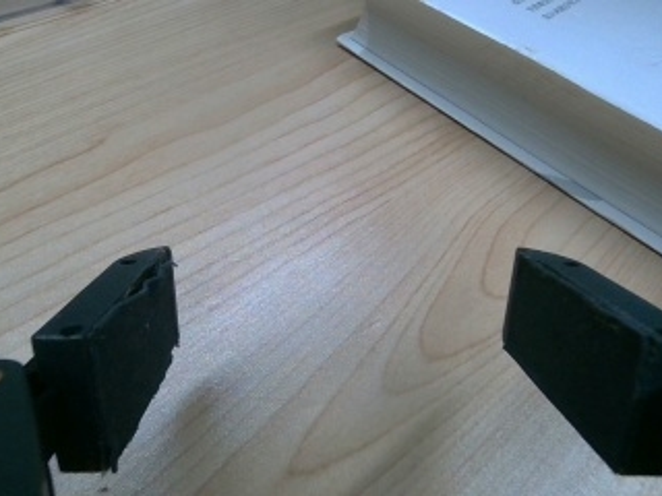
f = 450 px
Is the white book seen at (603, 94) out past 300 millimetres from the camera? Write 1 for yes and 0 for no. 0
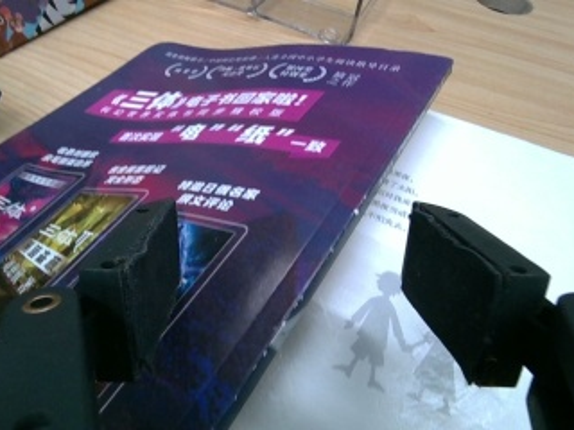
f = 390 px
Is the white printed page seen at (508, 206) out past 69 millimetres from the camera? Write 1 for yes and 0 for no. 1
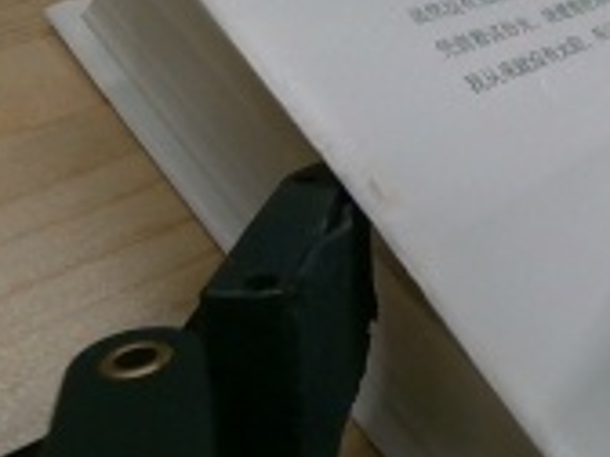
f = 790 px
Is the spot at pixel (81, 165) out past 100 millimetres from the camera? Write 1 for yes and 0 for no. 1
